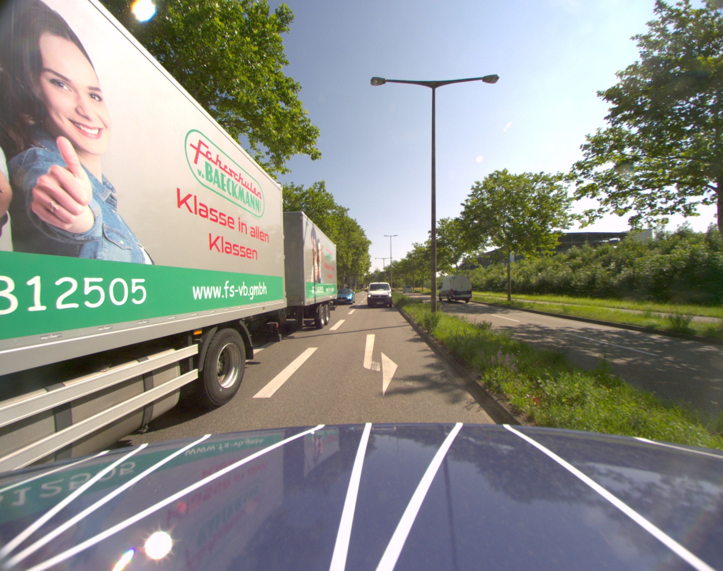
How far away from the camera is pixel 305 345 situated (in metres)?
7.92

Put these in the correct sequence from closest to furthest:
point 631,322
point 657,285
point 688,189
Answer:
1. point 688,189
2. point 631,322
3. point 657,285

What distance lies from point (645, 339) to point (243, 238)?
1197 centimetres

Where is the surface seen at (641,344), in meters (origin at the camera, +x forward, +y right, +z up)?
(7.78, 8.36, -1.76)

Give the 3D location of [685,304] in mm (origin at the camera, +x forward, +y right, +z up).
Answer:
(17182, 21434, -1274)

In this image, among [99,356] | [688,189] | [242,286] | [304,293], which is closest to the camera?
[99,356]

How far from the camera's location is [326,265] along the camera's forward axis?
10.9 meters

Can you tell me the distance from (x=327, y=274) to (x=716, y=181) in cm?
1376

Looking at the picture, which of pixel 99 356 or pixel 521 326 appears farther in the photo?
pixel 521 326

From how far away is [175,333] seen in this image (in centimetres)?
275

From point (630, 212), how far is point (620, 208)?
64cm

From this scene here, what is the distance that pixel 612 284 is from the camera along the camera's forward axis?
79.2ft

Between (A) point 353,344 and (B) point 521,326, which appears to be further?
(B) point 521,326

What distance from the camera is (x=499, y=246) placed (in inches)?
935

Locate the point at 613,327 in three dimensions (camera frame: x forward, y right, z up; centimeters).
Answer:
(1036, 1000, -169)

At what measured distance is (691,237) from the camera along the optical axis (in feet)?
78.4

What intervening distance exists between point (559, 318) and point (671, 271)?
13.9m

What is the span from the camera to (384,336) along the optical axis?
8.96 metres

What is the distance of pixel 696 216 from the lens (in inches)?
437

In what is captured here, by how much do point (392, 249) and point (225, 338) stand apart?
140ft

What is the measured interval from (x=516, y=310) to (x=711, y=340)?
34.1ft

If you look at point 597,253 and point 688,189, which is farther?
point 597,253

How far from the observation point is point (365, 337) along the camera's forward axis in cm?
876
